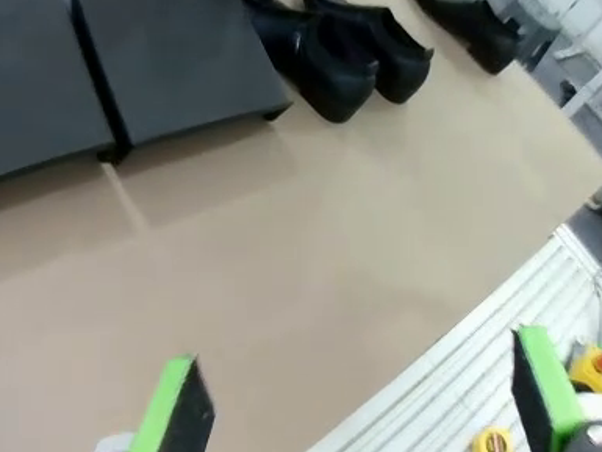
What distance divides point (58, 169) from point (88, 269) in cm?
12.1

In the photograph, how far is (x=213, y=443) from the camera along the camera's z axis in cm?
48.8

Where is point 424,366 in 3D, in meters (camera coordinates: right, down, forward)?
(0.177, 0.206, 0.796)

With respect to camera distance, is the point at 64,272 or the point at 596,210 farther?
the point at 596,210

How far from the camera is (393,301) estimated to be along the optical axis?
0.659m

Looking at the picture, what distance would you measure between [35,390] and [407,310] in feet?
1.375

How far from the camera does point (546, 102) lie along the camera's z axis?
1.094m

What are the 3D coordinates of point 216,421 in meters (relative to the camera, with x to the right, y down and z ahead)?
(-0.080, 0.180, 0.501)

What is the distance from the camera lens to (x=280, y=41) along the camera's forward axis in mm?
777

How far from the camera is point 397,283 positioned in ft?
2.214

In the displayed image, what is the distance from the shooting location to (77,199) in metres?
0.561

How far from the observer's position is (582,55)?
10.832 ft

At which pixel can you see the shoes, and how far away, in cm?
(318, 61), 73.0 cm

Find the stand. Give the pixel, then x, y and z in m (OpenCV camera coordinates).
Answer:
(177, 44), at (-0.144, -0.205, 0.617)

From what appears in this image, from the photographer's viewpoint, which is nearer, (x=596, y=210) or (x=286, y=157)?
(x=286, y=157)

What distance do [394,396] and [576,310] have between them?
0.464 m

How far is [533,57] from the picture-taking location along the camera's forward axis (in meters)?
2.656

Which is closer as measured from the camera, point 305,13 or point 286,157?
point 286,157

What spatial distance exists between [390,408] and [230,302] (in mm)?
304
